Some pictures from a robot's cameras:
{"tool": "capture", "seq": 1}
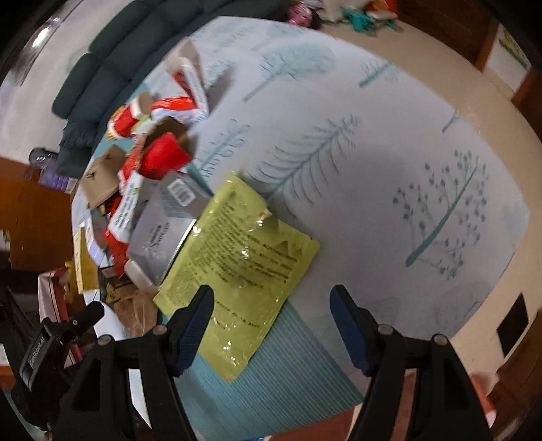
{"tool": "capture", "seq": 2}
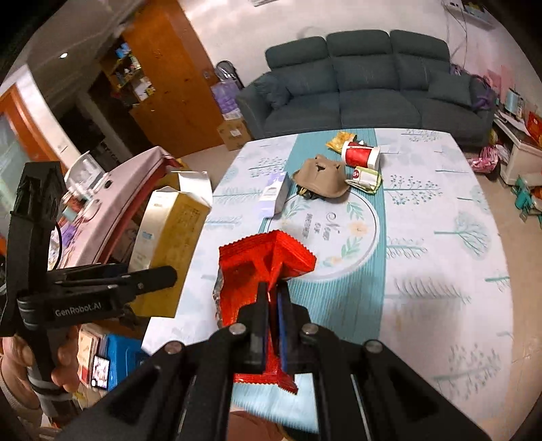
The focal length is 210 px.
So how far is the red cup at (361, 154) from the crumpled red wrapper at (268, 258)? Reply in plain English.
approx 343 mm
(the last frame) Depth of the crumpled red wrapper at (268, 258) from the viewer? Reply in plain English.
That's 123 mm.
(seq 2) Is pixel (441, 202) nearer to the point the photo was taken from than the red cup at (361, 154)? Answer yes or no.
Yes.
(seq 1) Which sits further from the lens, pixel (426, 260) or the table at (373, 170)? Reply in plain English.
The table at (373, 170) lies farther out.
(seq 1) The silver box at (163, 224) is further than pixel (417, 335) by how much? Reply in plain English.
Estimated 63 mm.
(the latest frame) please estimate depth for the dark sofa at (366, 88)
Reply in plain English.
It's about 1338 mm away.
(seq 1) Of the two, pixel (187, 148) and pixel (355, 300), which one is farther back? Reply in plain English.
It's pixel (187, 148).
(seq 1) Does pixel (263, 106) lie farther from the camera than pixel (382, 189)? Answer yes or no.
Yes.
